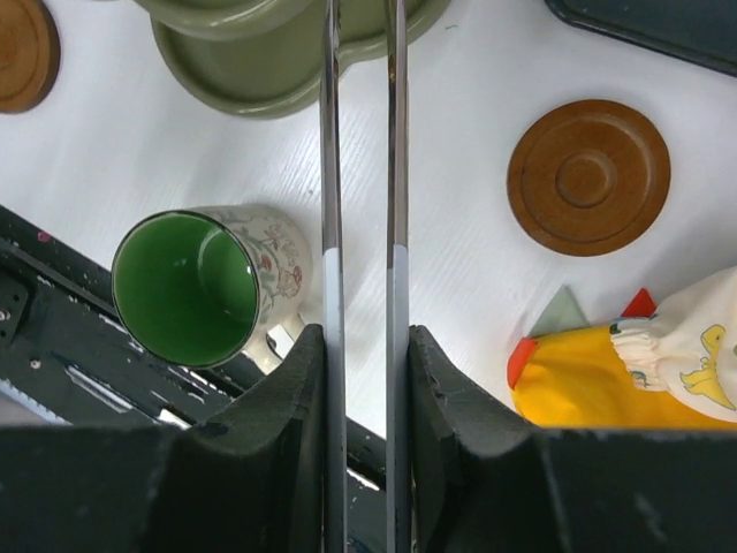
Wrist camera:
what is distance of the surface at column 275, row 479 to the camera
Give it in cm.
It's 6.1 cm away.
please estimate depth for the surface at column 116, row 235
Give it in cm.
Looks like 43.7 cm.
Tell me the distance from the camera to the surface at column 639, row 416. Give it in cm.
That's 35.7 cm.
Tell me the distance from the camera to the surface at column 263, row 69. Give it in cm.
The surface at column 263, row 69 sits about 38.2 cm away.
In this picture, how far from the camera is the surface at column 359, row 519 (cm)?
It's roughly 43.2 cm from the lens.
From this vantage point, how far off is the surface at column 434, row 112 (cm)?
Roughly 36.9 cm.
